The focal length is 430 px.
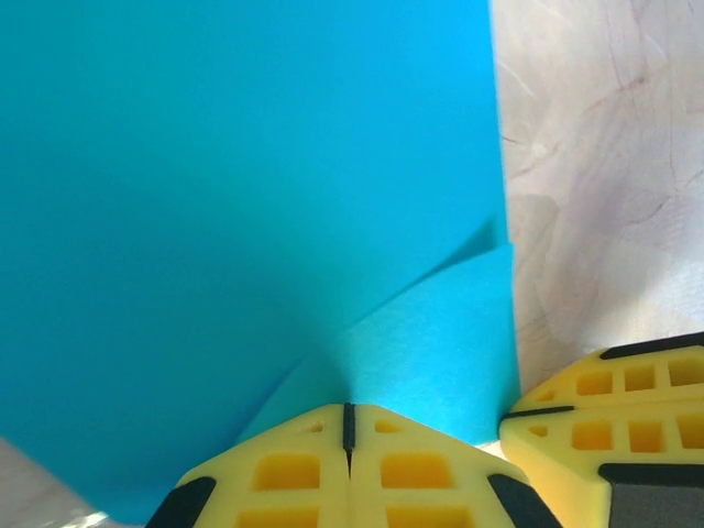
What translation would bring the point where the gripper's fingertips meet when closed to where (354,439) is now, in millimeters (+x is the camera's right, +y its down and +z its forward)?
(1, -6, -20)

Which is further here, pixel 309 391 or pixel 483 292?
pixel 483 292

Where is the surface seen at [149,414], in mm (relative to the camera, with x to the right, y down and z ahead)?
(-31, 24, 68)

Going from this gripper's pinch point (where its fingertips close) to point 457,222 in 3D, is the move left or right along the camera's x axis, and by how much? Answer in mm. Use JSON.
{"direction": "right", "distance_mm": 23}

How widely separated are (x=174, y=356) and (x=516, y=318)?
91mm

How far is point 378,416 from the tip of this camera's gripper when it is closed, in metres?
0.013

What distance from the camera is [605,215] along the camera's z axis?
12.7 centimetres

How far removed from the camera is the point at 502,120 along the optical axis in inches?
3.48

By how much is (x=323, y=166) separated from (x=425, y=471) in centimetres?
5.2

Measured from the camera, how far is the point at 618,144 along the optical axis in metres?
0.117

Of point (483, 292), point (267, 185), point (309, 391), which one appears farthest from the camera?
point (483, 292)

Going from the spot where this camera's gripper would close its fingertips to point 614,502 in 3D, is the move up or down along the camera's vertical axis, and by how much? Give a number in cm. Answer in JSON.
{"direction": "down", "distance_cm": 2.1}

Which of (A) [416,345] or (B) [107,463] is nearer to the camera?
(B) [107,463]

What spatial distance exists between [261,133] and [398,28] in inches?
1.12

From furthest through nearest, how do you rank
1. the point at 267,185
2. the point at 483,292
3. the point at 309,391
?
the point at 483,292 > the point at 309,391 > the point at 267,185

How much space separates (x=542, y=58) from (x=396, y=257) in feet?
0.170

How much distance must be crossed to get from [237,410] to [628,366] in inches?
4.54

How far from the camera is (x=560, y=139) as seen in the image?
0.334ft

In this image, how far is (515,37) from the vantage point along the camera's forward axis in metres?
0.082

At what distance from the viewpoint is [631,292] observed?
0.524ft

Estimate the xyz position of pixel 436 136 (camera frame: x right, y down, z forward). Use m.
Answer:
(0.017, -0.024, 0.080)

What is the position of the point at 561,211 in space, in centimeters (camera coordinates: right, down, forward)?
(5.7, -1.4, 11.3)

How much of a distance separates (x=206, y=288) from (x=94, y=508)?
41mm

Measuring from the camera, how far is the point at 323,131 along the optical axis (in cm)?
6.7

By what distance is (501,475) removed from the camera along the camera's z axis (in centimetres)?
6.1

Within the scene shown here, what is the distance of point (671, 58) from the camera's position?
116mm

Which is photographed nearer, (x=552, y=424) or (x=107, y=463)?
(x=107, y=463)
